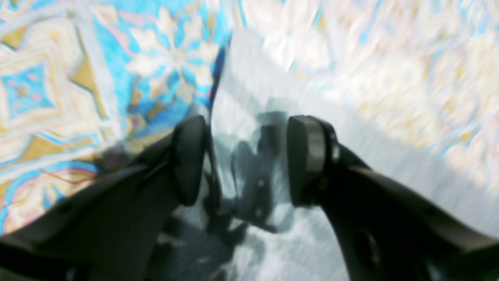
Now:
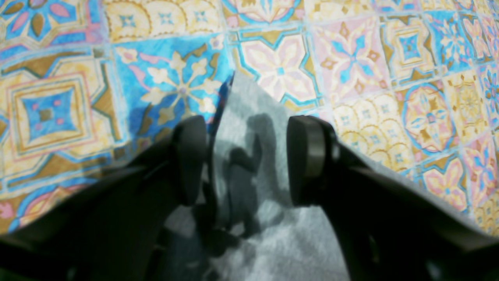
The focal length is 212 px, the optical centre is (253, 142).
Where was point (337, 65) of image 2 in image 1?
[354, 24]
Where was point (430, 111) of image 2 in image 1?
[456, 80]
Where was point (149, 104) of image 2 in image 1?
[137, 73]
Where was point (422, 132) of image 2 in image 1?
[447, 103]
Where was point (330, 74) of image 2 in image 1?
[346, 35]
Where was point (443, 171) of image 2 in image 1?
[466, 147]
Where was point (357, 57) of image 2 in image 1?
[378, 13]
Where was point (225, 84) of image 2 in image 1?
[224, 48]
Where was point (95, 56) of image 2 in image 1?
[67, 17]
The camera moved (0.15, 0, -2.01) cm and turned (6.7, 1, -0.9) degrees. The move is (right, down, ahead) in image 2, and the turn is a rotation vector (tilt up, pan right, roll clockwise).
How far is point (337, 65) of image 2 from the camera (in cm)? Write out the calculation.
In image 1: (354, 24)
Lens distortion: small
Without the rotation = (354, 24) rotated by (-6.7, -1, 0.9) degrees = (346, 57)
Disparity in x = 346 - 337 = 9 px, too small to triangulate
Depth by eye: about 21.9 cm
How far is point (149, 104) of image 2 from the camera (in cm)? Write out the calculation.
In image 1: (137, 73)
Lens distortion: small
Without the rotation = (137, 73) rotated by (-6.7, -1, 0.9) degrees = (137, 97)
Disparity in x = 137 - 149 = -12 px
Pixels from centre = 137 - 253 = -116 px
Depth = (focal length * move right - pixels from centre * move ahead) / disparity = (212 * 0.15 - (-116) * (-2.01)) / (-12) = (31.8 - 233.16) / (-12) = -201.36 / (-12) = 16.8 cm
